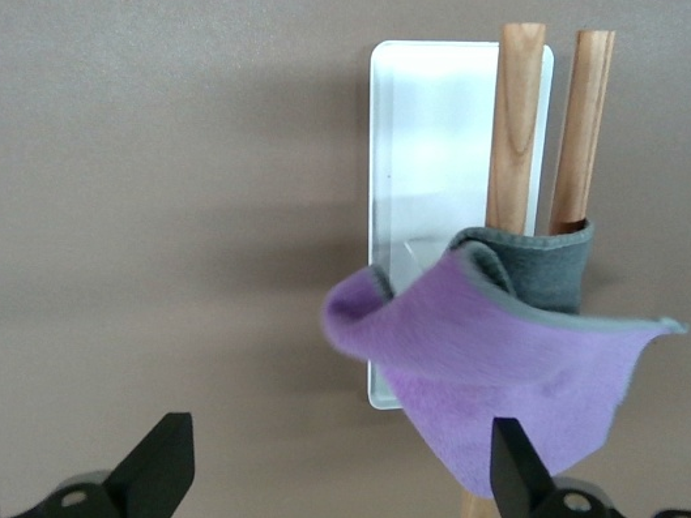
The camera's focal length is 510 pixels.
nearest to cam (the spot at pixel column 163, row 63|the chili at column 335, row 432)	chili not visible
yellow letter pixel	not visible
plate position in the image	column 425, row 133
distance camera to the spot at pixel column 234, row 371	0.35 metres
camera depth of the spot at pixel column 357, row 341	0.22 metres
